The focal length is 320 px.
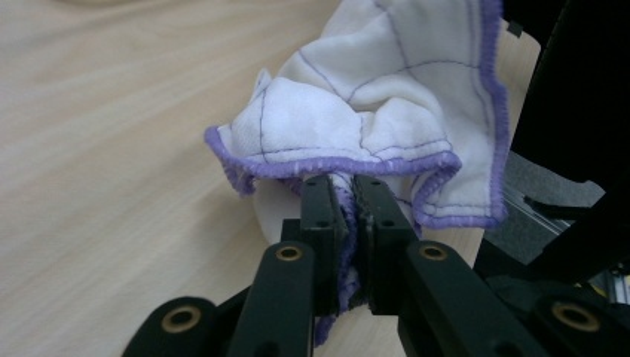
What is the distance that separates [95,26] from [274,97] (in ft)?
0.568

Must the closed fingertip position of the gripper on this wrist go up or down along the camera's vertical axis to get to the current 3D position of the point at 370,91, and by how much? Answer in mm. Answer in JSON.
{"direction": "up", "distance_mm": 42}

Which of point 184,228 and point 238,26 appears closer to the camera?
point 184,228

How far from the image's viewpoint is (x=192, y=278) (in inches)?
5.23

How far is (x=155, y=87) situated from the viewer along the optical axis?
0.189 metres

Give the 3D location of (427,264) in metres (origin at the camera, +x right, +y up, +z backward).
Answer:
(0.022, -0.017, -0.064)

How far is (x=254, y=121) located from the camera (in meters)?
0.102

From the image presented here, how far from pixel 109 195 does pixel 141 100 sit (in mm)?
64

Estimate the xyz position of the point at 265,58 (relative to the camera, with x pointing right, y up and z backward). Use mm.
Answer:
(-37, 89, -239)

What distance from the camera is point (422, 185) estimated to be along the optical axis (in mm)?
123

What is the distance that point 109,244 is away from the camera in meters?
0.131

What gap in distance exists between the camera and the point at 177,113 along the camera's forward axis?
0.183 meters

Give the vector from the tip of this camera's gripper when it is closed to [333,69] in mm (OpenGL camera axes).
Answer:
(-2, 51, -15)

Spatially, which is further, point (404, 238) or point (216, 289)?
point (216, 289)

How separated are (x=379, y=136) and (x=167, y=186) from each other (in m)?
0.104

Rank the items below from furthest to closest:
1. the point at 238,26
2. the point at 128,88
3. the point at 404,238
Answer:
the point at 238,26, the point at 128,88, the point at 404,238

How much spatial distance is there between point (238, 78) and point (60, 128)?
0.105 meters

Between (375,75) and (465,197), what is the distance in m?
0.063

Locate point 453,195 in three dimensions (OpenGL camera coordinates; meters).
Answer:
(0.058, -0.007, -0.134)

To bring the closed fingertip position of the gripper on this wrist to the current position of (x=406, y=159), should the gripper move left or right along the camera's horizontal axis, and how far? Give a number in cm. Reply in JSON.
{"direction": "right", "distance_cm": 2.1}

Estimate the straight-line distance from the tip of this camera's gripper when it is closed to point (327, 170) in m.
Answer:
0.017

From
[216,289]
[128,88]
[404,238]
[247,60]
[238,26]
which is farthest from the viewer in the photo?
[238,26]

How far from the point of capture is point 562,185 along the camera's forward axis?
1.393 meters

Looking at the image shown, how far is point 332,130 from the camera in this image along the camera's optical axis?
0.366 feet

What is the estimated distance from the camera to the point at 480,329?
0.048 meters

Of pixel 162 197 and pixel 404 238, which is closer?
pixel 404 238

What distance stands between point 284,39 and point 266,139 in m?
0.192
